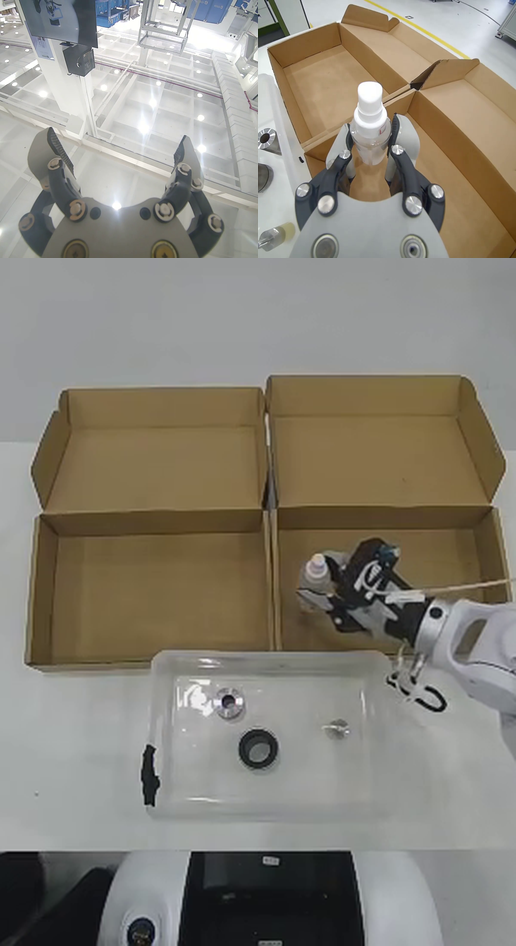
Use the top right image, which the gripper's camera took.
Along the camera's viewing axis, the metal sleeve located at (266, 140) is 18 cm out.
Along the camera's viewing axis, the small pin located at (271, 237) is 13 cm out.
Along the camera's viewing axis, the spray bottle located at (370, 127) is 9 cm out.
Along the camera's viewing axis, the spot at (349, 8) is 29 cm out.
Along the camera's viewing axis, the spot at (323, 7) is 173 cm out.
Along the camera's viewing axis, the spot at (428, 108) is 21 cm out.
